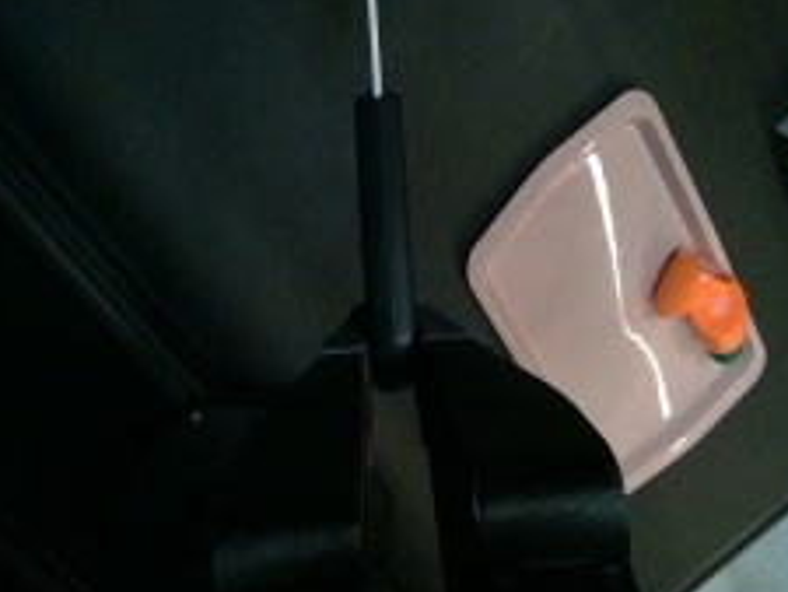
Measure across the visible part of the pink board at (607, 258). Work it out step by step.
True span ≈ 20.2 cm
Endpoints: (536, 173), (729, 405)
Span in pixels = √((729 - 536)² + (405 - 173)²) = 302 px
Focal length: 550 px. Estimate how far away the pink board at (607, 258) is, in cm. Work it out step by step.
Distance = focal length × true span / span in pixels = 550 × 20.2 / 302 = 36.8 cm
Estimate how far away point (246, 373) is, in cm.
38.1
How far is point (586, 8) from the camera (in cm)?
32.4
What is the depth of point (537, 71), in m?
0.334
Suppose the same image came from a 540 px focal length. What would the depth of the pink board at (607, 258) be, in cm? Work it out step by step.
Distance = focal length × true span / span in pixels = 540 × 20.2 / 302 = 36.1 cm
